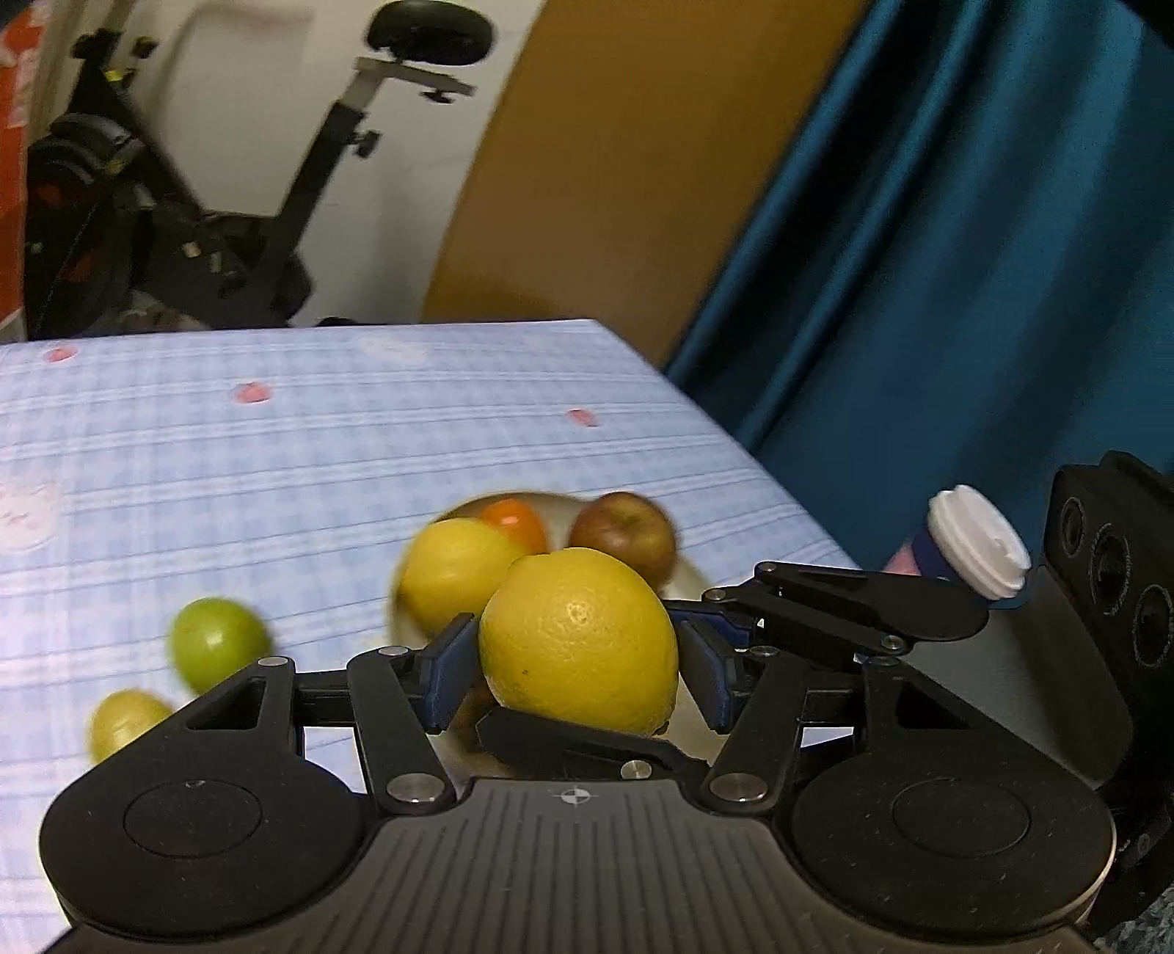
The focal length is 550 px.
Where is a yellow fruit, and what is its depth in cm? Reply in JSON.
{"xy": [577, 637], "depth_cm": 11.9}
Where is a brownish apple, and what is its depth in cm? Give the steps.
Position in the image: (621, 525)
Endpoints: (582, 509), (676, 557)
Apparent size = sqrt((676 - 582)**2 + (557 - 509)**2) = 106 px
Actual size ~ 5.3 cm
Distance from the camera = focal length * actual size / apparent size = 550 * 5.3 / 106 = 27.5 cm
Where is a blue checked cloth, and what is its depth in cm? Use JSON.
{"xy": [263, 468], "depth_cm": 27.7}
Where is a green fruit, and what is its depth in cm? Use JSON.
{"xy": [218, 637], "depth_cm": 16.1}
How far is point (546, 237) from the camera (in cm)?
55.9
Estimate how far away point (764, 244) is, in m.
0.573
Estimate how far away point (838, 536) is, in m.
0.520
